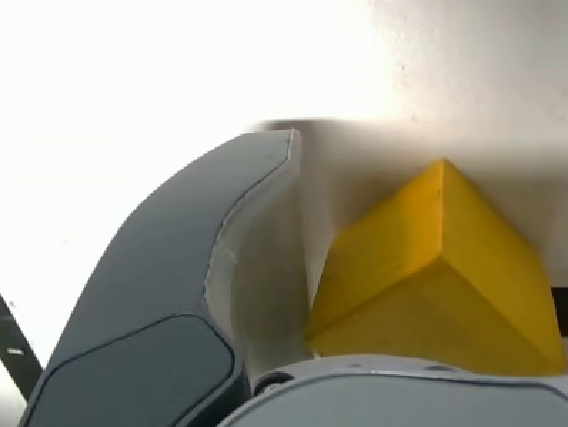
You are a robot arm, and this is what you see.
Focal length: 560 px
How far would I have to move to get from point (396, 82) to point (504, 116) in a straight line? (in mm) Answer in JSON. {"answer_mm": 26}
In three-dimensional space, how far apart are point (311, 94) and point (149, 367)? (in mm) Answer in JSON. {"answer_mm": 85}
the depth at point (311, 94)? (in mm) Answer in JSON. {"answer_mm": 136}
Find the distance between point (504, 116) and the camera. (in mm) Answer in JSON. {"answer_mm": 127}
